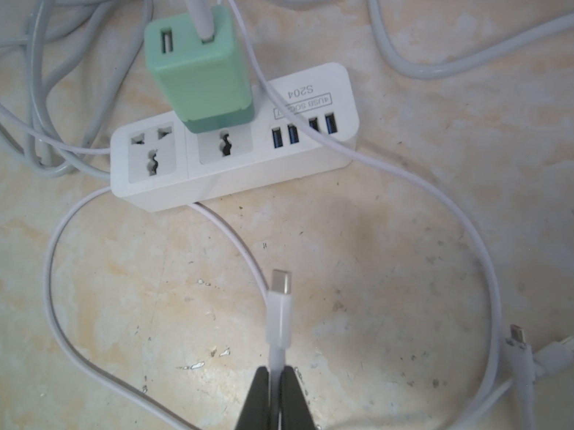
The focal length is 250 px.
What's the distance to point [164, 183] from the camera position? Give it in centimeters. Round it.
Looks like 15 cm.

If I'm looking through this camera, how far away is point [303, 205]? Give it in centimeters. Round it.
Approximately 17 cm.

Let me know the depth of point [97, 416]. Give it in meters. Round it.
The depth is 0.16 m.

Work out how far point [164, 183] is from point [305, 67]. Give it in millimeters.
approx 125 mm

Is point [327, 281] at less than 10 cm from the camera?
no

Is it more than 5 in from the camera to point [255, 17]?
yes

